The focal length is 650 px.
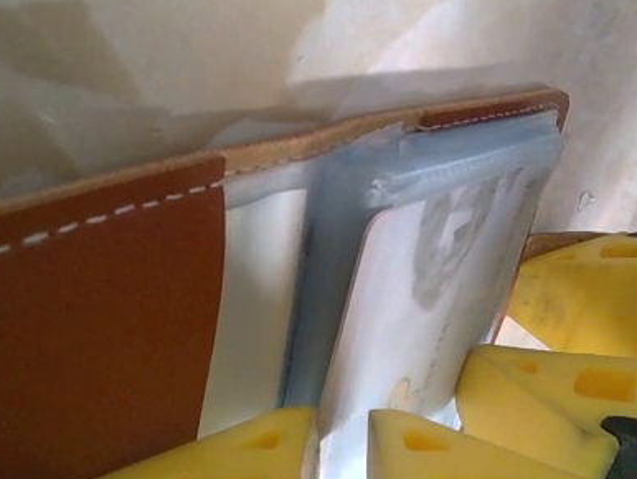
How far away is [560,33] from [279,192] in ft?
0.274

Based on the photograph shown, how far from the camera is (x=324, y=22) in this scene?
0.080 m

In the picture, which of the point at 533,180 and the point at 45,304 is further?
the point at 533,180

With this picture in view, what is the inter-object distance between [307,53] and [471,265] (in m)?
0.060

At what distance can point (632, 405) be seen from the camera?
106 mm

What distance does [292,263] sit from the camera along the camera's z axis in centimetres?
9.2

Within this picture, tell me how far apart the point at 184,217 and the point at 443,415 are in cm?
9.5

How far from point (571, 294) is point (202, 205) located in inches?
4.92

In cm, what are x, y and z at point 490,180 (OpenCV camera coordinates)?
(3.0, -1.0, 11.2)

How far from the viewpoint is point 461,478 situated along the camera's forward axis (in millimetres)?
72

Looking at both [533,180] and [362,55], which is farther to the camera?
[533,180]

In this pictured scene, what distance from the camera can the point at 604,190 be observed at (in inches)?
8.29

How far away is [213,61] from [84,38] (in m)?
0.015

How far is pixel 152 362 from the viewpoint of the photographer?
0.077 m

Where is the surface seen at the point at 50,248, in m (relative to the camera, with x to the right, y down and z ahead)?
(-0.025, 0.001, 0.061)

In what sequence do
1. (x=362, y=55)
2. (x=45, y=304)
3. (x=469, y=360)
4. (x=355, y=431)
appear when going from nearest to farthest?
(x=45, y=304), (x=362, y=55), (x=355, y=431), (x=469, y=360)

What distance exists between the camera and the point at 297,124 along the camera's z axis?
85 mm

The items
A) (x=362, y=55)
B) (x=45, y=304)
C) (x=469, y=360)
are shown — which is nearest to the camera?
(x=45, y=304)

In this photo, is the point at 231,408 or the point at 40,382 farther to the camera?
the point at 231,408

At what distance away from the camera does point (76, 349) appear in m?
0.068

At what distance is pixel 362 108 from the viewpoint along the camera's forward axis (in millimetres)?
93

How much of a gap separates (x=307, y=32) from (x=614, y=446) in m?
0.077

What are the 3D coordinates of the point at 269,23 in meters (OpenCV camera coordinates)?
(-0.006, -0.025, 0.073)
